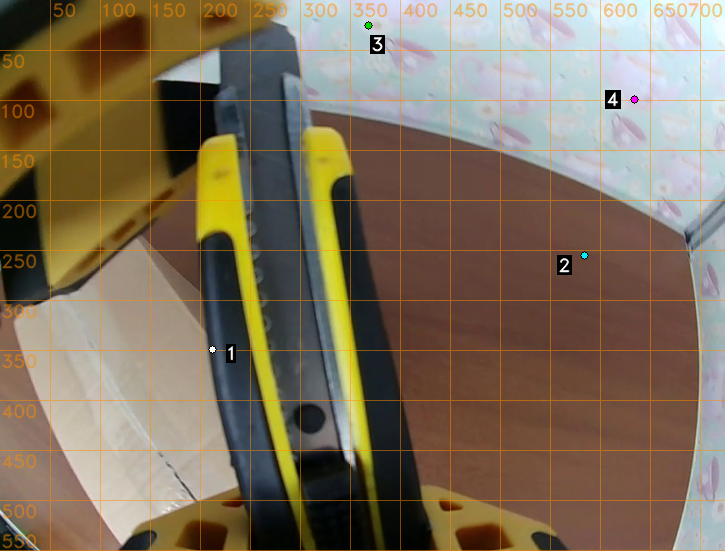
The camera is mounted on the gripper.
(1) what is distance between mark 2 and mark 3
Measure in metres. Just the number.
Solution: 0.395
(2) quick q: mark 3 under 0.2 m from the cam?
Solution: no
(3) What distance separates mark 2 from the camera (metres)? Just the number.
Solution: 0.404
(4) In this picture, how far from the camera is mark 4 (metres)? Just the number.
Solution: 0.321
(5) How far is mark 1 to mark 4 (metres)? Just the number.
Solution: 0.547
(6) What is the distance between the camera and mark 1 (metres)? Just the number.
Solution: 0.058
